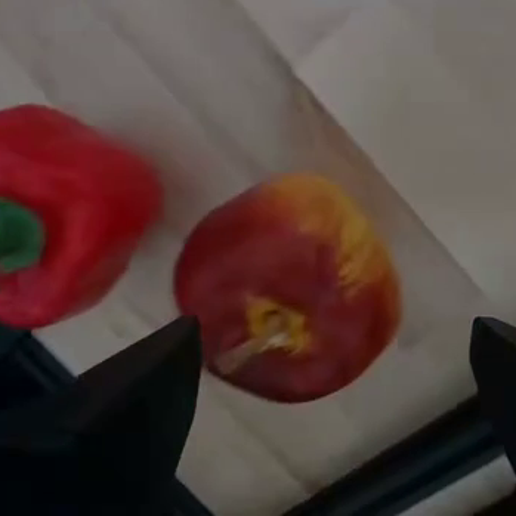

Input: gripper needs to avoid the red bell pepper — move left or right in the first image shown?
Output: right
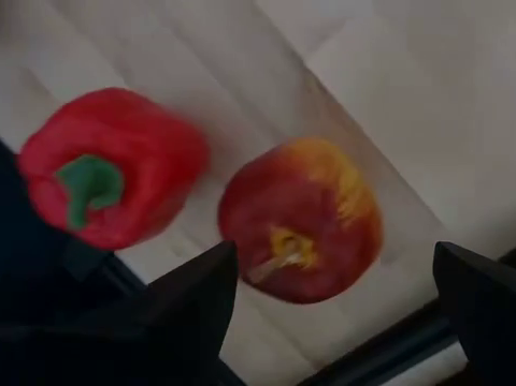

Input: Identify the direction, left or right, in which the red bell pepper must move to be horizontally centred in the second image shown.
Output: right
